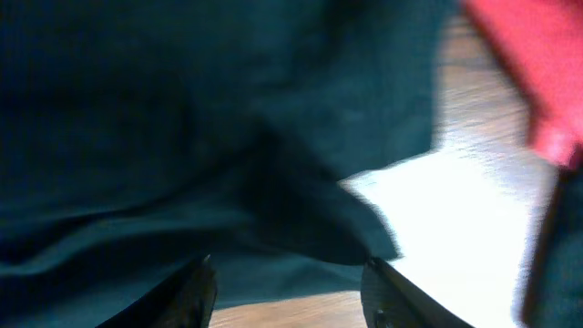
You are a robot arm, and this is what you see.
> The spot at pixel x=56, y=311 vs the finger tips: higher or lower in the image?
lower
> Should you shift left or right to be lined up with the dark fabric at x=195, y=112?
left
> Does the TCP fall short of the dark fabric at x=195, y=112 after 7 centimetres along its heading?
no
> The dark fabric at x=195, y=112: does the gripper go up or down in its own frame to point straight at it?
up
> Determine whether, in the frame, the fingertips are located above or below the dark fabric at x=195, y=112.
below
